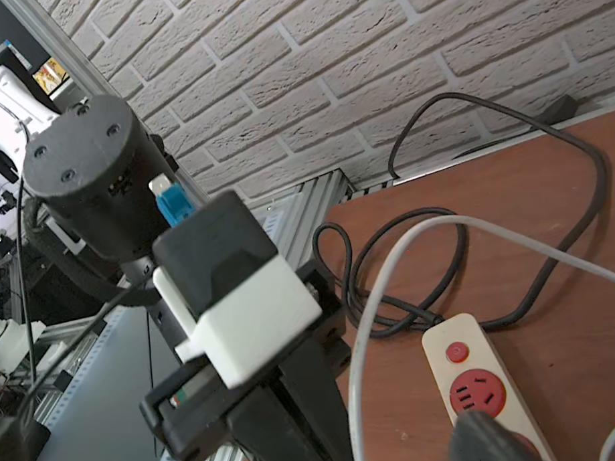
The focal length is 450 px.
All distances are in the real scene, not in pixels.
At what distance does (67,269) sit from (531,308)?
0.357 m

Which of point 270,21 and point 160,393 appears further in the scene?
point 270,21

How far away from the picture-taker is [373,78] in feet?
2.005

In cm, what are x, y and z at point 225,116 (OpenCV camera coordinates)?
(-14.3, -18.0, 73.6)

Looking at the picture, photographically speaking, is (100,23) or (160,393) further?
(100,23)

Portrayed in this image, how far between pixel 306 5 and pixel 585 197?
14.38 inches

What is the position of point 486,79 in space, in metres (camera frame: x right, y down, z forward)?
(0.209, -0.172, 0.569)

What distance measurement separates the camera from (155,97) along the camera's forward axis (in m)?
0.753

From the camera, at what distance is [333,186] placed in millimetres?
733

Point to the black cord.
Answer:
[605, 180]

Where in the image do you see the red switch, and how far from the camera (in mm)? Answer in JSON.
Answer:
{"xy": [457, 351], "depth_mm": 388}

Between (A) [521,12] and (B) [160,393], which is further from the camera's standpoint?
(A) [521,12]

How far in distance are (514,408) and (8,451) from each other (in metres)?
0.327

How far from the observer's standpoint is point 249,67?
65.3 cm

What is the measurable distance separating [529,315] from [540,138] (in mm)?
209

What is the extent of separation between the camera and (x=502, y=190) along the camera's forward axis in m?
0.506

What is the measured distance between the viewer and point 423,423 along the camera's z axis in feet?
1.305

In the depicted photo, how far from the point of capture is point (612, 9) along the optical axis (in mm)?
485

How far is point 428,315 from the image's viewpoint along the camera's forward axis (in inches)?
17.42
